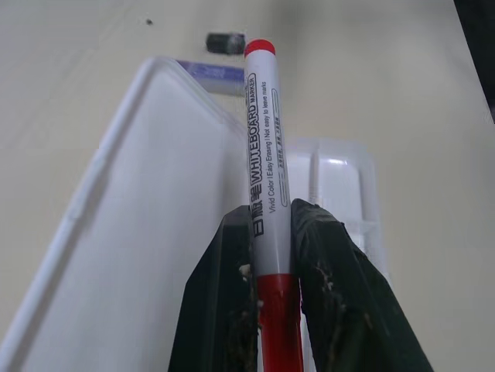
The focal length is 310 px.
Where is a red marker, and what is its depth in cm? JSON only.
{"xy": [267, 164], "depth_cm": 10.1}
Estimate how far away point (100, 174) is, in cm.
12.6
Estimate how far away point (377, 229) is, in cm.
19.3
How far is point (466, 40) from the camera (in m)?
0.31
